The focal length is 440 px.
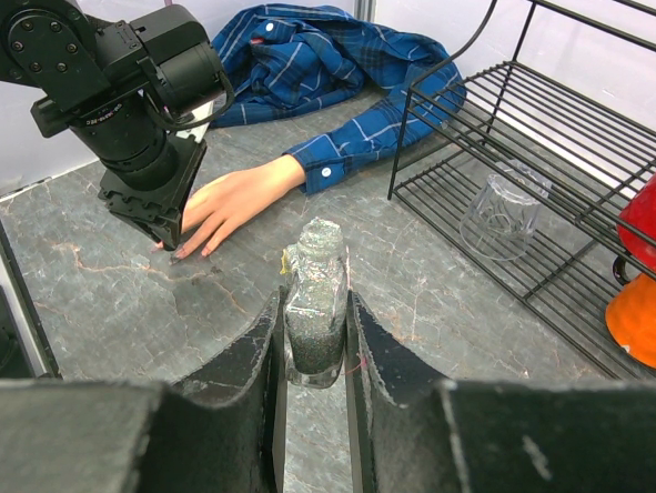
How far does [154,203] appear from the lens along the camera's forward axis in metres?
0.394

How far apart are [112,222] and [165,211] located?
0.685 feet

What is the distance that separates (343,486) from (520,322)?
0.831 feet

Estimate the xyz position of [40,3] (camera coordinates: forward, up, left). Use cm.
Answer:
(23.8, 13.6, 16.1)

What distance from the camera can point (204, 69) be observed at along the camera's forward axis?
12.56 inches

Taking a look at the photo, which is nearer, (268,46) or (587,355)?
(587,355)

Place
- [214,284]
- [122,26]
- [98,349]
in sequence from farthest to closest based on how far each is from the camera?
[214,284] → [98,349] → [122,26]

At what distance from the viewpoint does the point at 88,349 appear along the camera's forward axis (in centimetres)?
44.5

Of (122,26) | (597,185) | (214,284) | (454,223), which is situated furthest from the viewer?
(597,185)

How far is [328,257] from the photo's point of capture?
12.3 cm

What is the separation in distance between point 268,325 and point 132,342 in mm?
396

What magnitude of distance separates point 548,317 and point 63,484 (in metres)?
0.522

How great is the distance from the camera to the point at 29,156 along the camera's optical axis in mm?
635

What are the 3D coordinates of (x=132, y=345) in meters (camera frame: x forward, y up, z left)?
(0.448, -0.103, 0.203)

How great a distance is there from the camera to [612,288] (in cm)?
50.2

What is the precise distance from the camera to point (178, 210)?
15.75 inches

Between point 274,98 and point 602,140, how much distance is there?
1.602 ft

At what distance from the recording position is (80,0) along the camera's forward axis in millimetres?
555

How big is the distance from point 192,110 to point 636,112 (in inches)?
22.22

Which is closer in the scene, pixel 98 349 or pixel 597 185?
pixel 98 349

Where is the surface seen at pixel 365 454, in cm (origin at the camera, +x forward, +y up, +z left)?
(8.1, -3.9, -0.7)

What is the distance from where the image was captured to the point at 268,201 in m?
0.551

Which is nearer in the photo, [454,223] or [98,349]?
[98,349]
